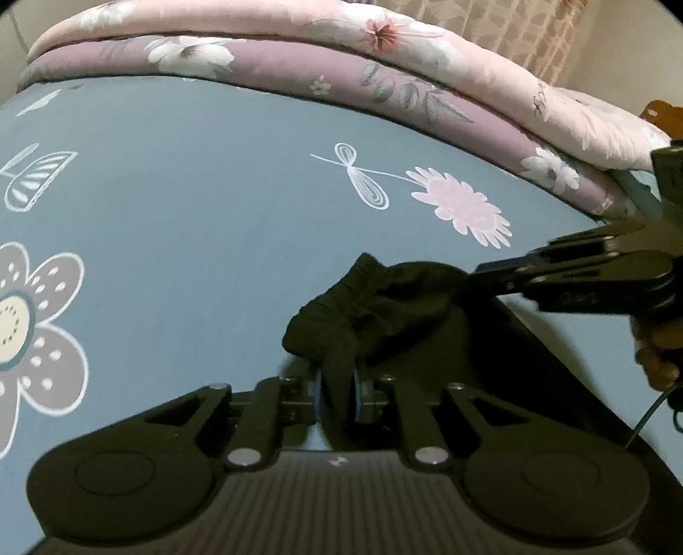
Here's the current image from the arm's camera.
the surface at (518, 75) depth estimate: 431mm
the surface at (518, 75) ↔ the surface at (263, 523) distance: 678mm
the surface at (311, 81) depth (from camera): 451mm
the surface at (589, 110) observed depth: 462mm
depth to the surface at (263, 523): 41mm
